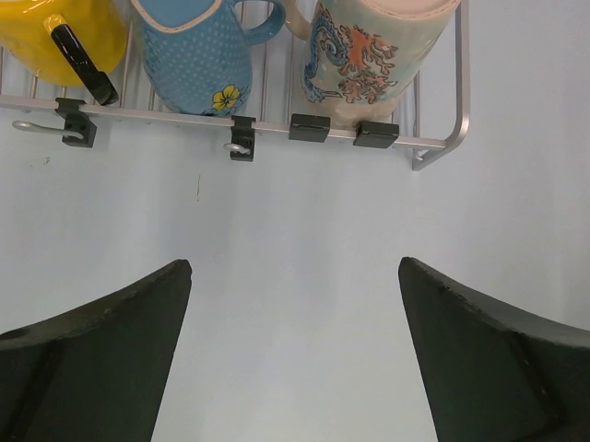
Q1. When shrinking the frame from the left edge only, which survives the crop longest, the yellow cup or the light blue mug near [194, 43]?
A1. the light blue mug

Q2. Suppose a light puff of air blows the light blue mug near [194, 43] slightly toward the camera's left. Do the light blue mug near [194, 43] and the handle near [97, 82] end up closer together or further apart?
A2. closer together

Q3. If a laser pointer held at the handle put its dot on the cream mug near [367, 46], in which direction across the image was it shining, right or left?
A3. right

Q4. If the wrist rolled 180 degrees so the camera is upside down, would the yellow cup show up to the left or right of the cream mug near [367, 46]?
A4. right

